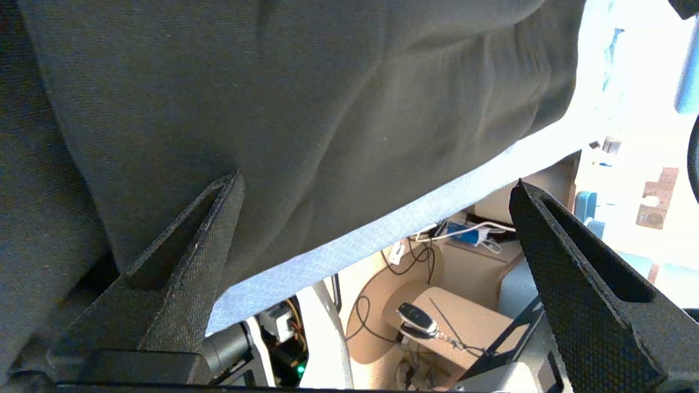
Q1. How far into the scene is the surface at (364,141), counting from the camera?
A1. 7.6 inches.

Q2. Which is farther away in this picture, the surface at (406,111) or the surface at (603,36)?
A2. The surface at (603,36).

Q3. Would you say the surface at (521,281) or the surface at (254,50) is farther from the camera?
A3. The surface at (521,281).

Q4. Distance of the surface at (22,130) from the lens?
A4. 3.9 inches.

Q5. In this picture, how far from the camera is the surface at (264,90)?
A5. 5.3 inches.

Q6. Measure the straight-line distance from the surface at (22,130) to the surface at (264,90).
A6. 2.8 inches.

